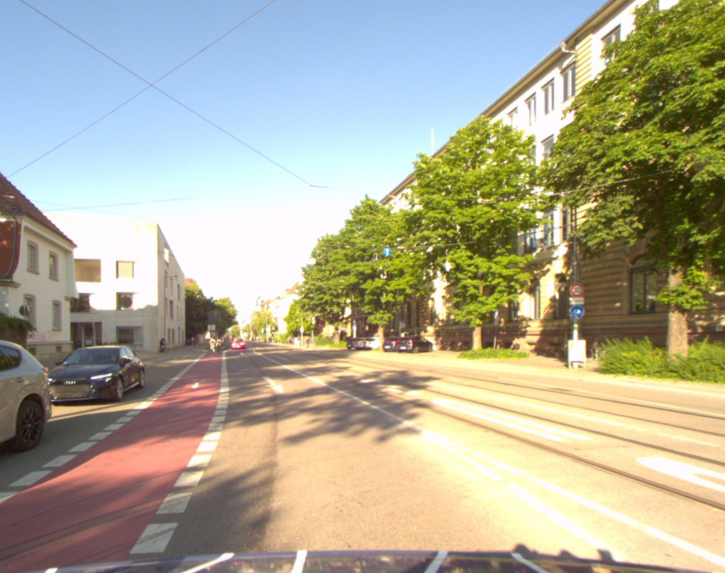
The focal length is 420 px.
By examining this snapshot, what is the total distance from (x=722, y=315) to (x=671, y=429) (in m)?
15.9

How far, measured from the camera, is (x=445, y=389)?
1288 centimetres

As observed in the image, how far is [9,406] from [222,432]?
326 cm

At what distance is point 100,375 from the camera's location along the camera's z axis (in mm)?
9195

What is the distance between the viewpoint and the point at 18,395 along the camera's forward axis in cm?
508

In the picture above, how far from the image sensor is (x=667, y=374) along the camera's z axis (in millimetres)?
15575

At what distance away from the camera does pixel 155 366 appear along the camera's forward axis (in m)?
22.5

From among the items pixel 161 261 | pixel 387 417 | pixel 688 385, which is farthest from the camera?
pixel 161 261

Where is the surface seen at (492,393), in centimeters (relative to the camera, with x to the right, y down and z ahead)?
(356, 304, 1212)

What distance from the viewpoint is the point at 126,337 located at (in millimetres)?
46035

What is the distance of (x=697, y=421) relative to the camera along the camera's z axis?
28.2 ft

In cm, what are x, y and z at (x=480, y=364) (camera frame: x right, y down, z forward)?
(632, 444, 2400)

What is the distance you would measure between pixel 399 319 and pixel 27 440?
48.4m

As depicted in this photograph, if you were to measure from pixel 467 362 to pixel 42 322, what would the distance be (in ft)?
84.2

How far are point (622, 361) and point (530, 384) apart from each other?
488cm

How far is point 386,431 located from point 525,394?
621 cm

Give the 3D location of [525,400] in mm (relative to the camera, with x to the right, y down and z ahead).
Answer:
(3952, 2882, 10795)

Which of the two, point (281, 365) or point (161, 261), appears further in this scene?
point (161, 261)

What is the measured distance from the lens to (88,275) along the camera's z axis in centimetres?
4569

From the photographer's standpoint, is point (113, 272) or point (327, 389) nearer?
point (327, 389)

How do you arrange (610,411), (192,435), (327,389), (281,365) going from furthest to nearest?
(281,365)
(327,389)
(610,411)
(192,435)

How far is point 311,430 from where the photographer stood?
23.4 feet

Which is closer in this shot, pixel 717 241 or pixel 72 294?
pixel 717 241
